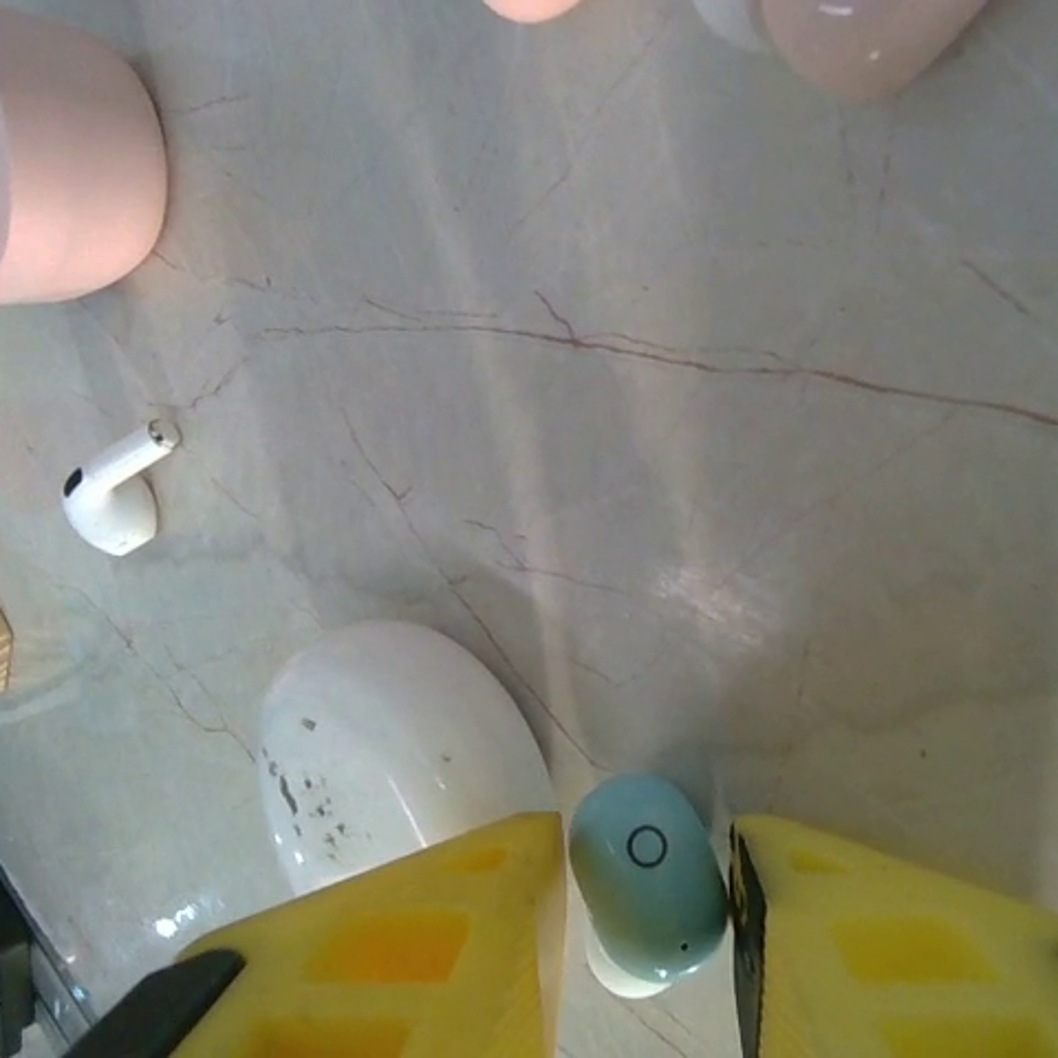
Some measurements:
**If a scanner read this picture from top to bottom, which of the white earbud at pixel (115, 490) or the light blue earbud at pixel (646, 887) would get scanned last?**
the light blue earbud

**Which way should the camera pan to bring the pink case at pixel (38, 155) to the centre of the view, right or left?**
left

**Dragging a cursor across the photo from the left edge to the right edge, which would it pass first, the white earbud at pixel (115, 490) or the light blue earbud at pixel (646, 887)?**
the white earbud

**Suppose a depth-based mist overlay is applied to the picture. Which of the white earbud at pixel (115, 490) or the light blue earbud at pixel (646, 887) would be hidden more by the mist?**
the white earbud

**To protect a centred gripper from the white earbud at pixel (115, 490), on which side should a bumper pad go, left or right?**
left

